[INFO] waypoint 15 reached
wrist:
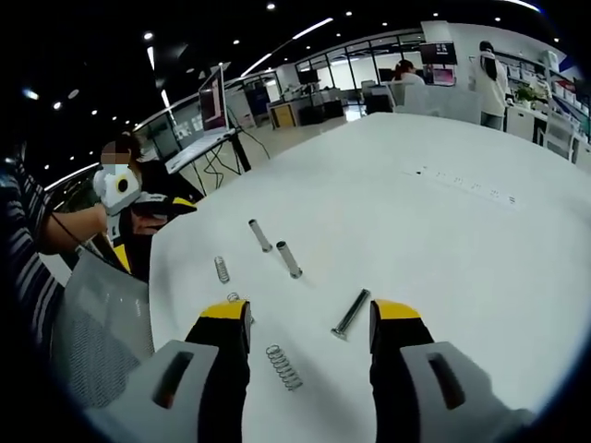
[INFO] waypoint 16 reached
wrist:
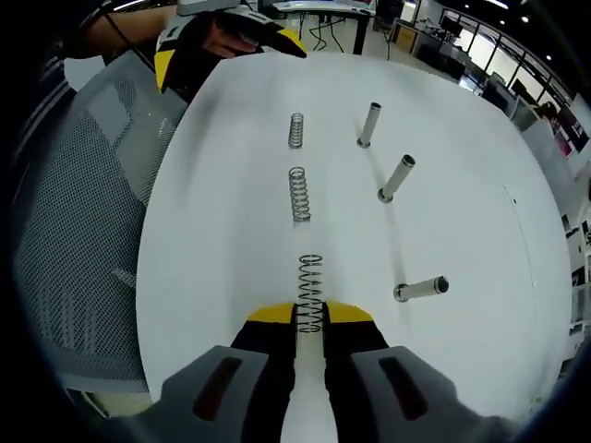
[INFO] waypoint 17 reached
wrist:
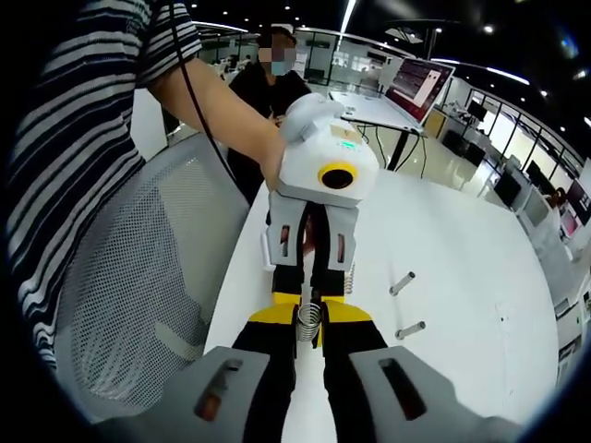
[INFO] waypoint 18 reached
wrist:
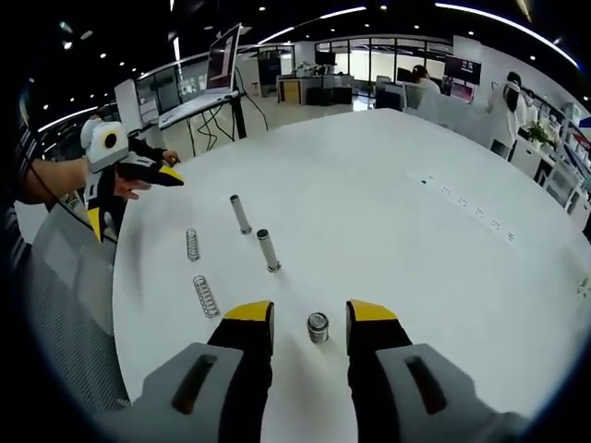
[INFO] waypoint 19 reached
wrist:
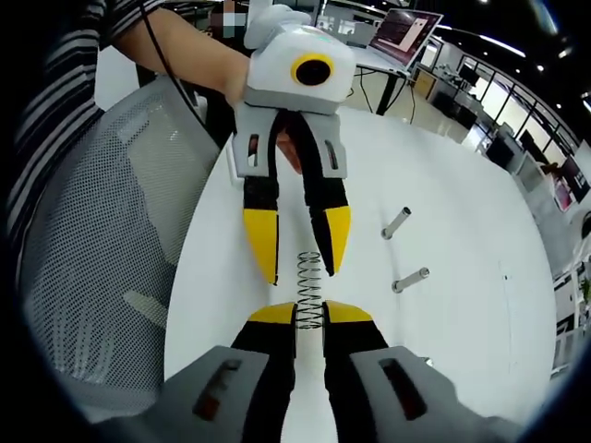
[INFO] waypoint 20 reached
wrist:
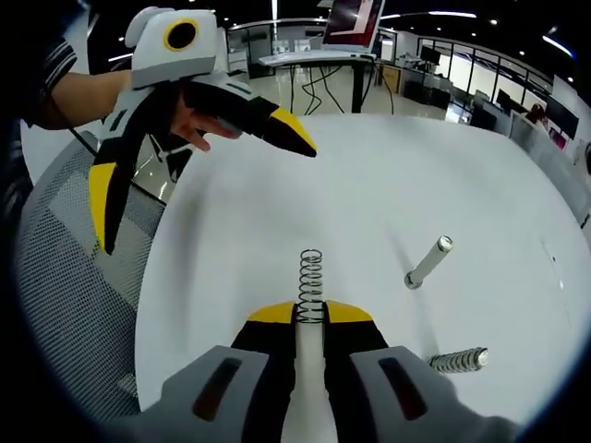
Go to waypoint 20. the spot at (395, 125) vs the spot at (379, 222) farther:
the spot at (395, 125)
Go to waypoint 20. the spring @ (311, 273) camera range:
6.0 inches
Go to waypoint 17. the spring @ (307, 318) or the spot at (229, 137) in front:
the spring @ (307, 318)
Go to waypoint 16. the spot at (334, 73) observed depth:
12.5 inches
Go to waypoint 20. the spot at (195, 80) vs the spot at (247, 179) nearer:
the spot at (195, 80)
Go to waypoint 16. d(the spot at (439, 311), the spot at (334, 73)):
16.9 inches
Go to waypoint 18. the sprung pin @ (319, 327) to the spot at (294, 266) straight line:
4.2 inches
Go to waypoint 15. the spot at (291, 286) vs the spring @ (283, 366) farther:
the spot at (291, 286)
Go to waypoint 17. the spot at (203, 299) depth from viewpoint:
9.6 inches
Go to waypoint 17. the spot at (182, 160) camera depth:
9.0 inches
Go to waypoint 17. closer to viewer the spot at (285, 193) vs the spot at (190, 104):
the spot at (285, 193)
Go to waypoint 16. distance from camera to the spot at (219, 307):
5.4 inches
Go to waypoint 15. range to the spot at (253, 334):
7.5 inches
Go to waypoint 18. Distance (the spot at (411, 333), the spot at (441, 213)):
8.2 inches
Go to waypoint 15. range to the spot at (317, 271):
9.6 inches
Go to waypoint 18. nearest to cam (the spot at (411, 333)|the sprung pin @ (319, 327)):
the sprung pin @ (319, 327)
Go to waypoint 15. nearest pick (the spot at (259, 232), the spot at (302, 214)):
the spot at (259, 232)
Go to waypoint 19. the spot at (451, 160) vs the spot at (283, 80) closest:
the spot at (283, 80)
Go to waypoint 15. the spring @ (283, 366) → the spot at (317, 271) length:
5.0 inches
